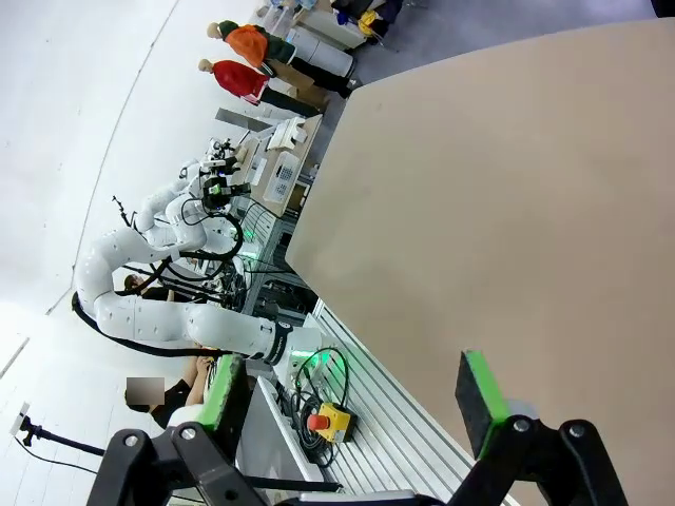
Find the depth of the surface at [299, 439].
1.02 meters

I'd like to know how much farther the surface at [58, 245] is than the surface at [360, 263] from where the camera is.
2.53 meters

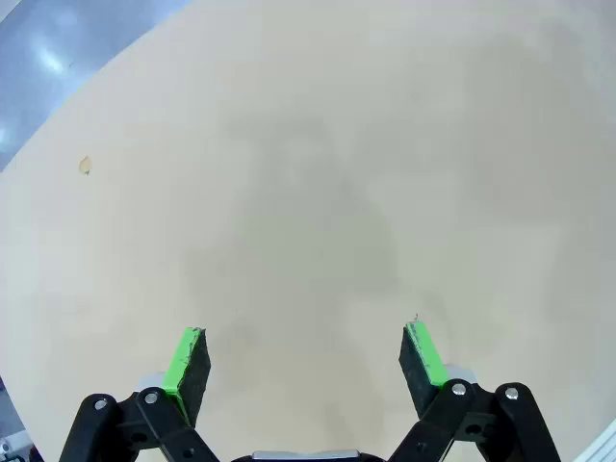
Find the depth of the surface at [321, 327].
0.25 meters

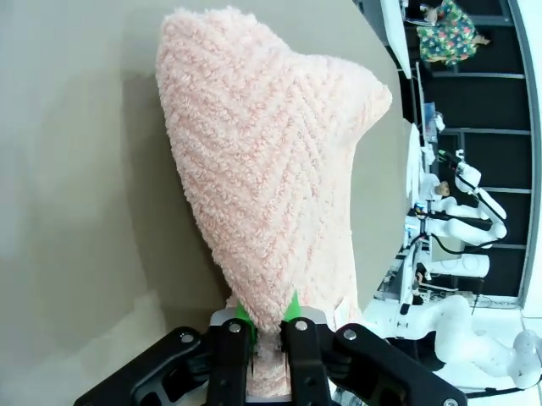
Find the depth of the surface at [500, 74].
3.42 meters

